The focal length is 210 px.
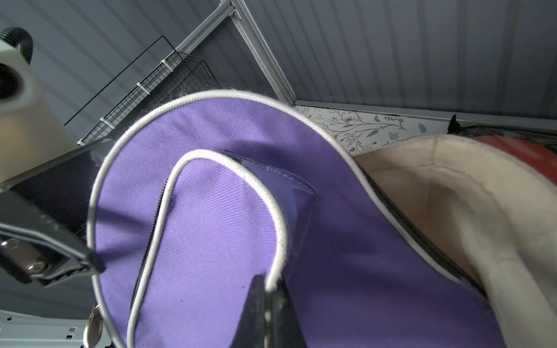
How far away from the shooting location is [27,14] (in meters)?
0.419

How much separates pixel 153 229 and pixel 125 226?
0.028 m

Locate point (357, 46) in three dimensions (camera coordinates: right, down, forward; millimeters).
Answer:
(183, -278, 490)

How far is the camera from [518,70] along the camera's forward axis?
0.336 m

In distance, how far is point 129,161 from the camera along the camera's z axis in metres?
0.127

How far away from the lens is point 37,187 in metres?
0.133

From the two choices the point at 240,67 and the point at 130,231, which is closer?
the point at 130,231

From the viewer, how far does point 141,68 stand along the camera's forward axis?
0.563 m

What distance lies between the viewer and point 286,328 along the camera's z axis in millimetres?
67

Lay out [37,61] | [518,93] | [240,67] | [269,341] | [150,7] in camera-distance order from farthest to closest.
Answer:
[240,67]
[150,7]
[37,61]
[518,93]
[269,341]

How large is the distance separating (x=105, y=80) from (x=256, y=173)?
25.78 inches

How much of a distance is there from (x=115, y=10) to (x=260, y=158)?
665 millimetres

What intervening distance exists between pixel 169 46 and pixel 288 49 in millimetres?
352

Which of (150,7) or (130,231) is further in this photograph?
(150,7)

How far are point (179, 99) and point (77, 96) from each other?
610mm

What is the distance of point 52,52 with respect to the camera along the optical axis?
45.5cm

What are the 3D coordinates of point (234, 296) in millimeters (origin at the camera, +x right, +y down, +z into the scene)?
(-24, 62, 116)

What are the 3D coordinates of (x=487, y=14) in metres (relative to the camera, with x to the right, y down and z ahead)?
(0.305, -0.217, 0.311)

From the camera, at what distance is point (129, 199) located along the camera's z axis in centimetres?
13.4

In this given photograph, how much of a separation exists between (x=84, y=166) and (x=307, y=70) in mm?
646

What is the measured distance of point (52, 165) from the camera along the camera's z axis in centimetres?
13.7

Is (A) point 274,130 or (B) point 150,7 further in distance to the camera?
(B) point 150,7

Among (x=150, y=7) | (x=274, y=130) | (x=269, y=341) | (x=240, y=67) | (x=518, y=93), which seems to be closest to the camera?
(x=269, y=341)
